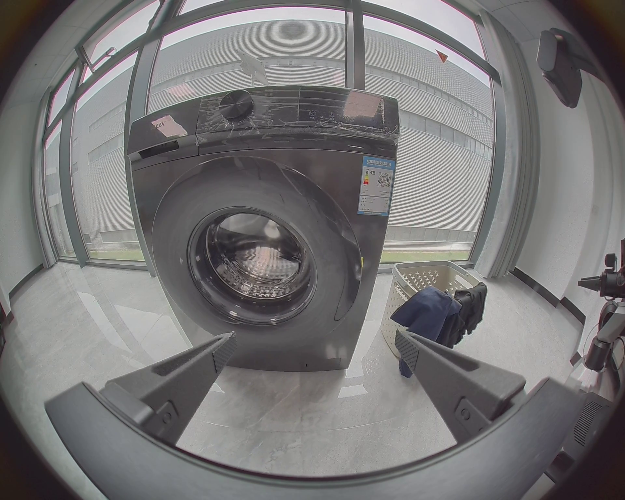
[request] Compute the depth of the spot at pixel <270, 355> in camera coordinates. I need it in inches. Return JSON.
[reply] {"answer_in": 19.6}
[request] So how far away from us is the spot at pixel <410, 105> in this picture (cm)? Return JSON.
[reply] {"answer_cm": 82.8}
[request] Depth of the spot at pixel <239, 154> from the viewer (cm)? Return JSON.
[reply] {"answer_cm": 25.9}
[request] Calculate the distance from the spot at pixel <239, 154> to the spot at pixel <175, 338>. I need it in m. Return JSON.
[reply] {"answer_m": 0.872}
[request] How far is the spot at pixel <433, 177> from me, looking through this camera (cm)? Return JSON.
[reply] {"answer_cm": 105.0}
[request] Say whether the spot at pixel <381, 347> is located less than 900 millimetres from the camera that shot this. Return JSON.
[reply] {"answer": true}
